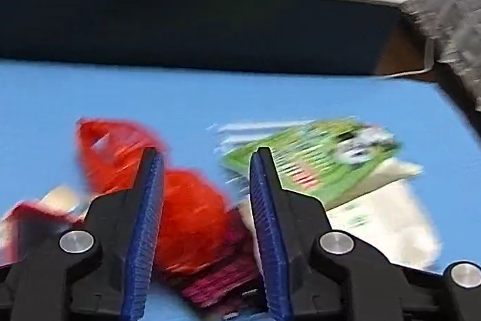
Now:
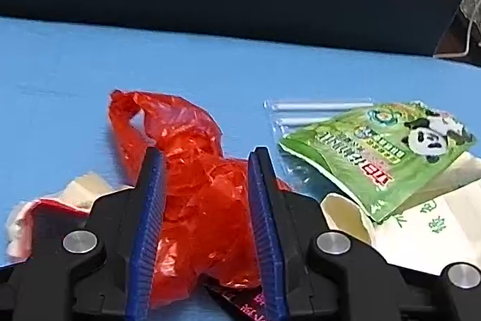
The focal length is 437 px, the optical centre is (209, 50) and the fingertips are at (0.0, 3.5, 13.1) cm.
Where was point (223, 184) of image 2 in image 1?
[181, 192]
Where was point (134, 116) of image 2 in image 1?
[100, 138]
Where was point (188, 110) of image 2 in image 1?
[141, 134]
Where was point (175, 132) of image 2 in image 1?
[127, 151]
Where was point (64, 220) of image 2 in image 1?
[43, 224]
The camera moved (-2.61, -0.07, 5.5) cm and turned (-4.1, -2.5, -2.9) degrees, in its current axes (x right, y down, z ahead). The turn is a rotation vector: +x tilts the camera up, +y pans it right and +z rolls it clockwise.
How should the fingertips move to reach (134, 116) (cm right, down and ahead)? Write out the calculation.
Match in image 1: (100, 138)
Lens distortion: too large to triangulate
Depth by eye ≈ 27.0 cm
Right of the camera = (x − centre x) × depth ÷ focal length = (134 − 209) × 27.0 ÷ 437 = -4.6 cm
Down from the camera = (y − centre y) × depth ÷ focal length = (116 − 50) × 27.0 ÷ 437 = 4.1 cm
Offset = (right, down, depth) − fingertips = (-4.6, 4.1, 27.0) − (0.0, 3.5, 13.1) = (-4.6, 0.6, 13.9) cm
Is that point where the fingertips would close? no
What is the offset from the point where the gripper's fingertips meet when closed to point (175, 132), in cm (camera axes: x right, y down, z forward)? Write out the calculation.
Match in image 1: (127, 151)
Lens distortion: small
Without the rotation = (127, 151) rotated by (4.1, 2.5, 2.9) degrees = (143, 114)
Shift in x = 143 − 175 = -32 px
Pixels from centre = 143 − 209 = -66 px
Depth = (focal length × move right − pixels from centre × move ahead) ÷ shift = (437 × (-2.61) − (-66) × 5.5) ÷ (-32) = (-1140.57 − (-363)) ÷ (-32) = -777.57 ÷ (-32) = 24.3 cm
Right of the camera = (x − centre x) × depth ÷ focal length = (175 − 209) × 24.3 ÷ 437 = -1.9 cm
Down from the camera = (y − centre y) × depth ÷ focal length = (132 − 50) × 24.3 ÷ 437 = 4.6 cm
Offset = (right, down, depth) − fingertips = (-1.9, 4.6, 24.3) − (0.0, 3.5, 13.1) = (-1.9, 1.1, 11.2) cm
Is that point where the fingertips would close? no
